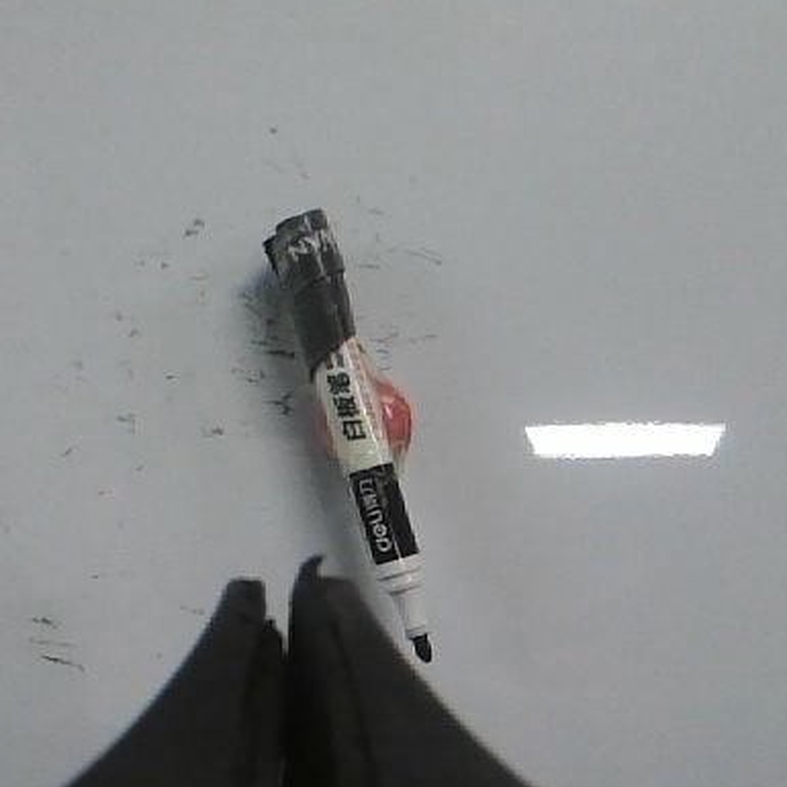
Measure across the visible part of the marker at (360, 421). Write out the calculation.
Physical size ≈ 12.1 cm
Endpoints: (291, 217), (422, 604)
Size in pixels = √((422 − 291)² + (604 − 217)²) = 409 px
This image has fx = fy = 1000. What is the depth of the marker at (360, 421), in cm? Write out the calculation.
Depth = focal length × physical size ÷ size in pixels = 1000 × 12.1 ÷ 409 = 29.6 cm
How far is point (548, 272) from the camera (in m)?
0.328
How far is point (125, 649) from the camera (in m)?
0.318
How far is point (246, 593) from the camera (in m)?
0.121
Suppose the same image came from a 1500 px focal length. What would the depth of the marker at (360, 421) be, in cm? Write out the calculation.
Depth = focal length × physical size ÷ size in pixels = 1500 × 12.1 ÷ 409 = 44.4 cm
